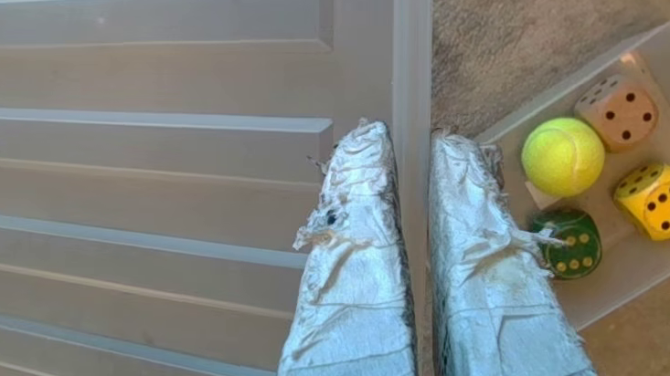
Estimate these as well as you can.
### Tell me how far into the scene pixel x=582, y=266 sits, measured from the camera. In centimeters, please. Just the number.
47.7

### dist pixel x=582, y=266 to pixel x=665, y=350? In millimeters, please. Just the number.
155

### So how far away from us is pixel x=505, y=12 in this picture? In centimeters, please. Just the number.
49.3

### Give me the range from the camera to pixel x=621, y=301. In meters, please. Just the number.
0.458

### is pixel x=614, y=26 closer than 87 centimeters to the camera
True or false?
True.

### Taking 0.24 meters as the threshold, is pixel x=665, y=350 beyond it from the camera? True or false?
True.

